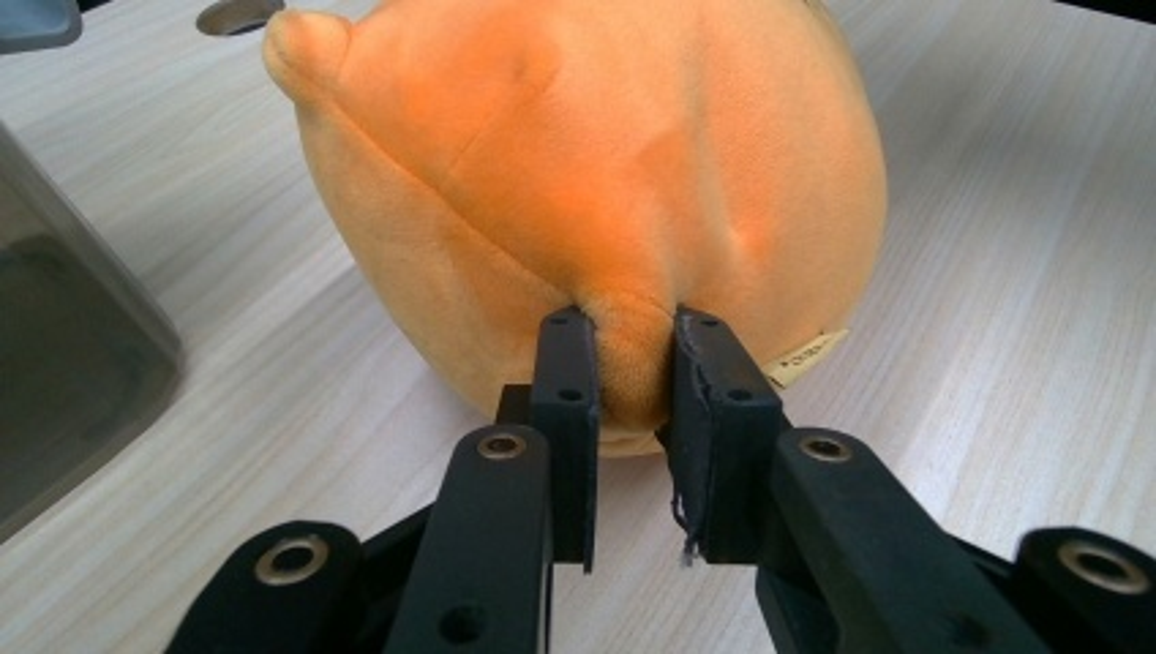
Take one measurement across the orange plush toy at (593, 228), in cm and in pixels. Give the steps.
Physical size: about 11.2 cm
Edge pixels: (339, 228), (881, 228)
Apparent size = 881 - 339 = 542 px
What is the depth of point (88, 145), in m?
0.270
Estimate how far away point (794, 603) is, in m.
0.069
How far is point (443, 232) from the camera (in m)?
0.103
